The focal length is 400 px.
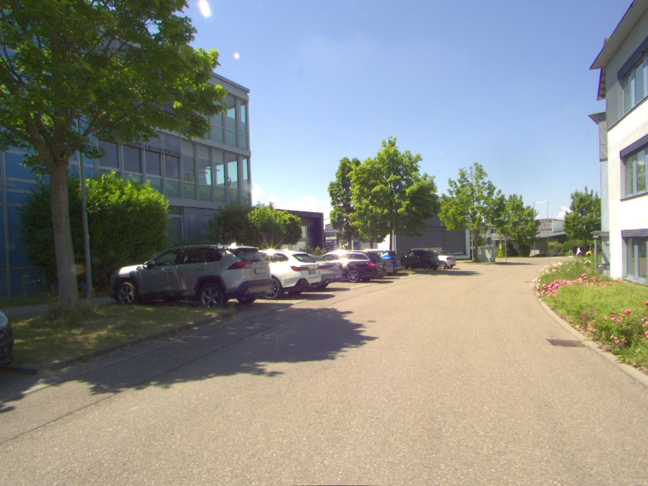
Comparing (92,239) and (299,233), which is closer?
(92,239)

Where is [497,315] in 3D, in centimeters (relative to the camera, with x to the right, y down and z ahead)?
(424, 170, 953)

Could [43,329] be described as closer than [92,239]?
Yes

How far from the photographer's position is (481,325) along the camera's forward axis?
324 inches

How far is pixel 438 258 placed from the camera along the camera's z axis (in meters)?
29.3

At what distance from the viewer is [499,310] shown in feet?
33.8

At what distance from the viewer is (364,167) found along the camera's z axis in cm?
2604

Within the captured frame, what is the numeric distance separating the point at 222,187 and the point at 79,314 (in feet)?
59.2

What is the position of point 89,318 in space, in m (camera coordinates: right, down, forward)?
(-4.49, 1.39, 7.74)

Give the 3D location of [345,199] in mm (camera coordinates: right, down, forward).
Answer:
(1757, -3395, 31946)

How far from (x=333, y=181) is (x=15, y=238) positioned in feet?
70.4

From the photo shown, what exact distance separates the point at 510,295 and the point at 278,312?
8628 mm

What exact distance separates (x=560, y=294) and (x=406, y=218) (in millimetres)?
16687

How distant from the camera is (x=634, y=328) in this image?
575 centimetres

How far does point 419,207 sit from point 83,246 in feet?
61.1

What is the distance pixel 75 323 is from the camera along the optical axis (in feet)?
24.6

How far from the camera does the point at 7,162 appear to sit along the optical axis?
48.1ft

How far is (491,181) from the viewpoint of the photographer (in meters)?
39.1

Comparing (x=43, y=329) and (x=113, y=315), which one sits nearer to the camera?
(x=43, y=329)

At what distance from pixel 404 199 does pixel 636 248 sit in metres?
15.1

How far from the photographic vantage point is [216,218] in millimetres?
21320

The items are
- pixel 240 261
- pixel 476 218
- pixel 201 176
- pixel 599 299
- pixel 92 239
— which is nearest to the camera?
pixel 599 299

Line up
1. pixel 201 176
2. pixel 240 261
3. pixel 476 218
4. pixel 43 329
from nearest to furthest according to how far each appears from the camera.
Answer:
1. pixel 43 329
2. pixel 240 261
3. pixel 201 176
4. pixel 476 218
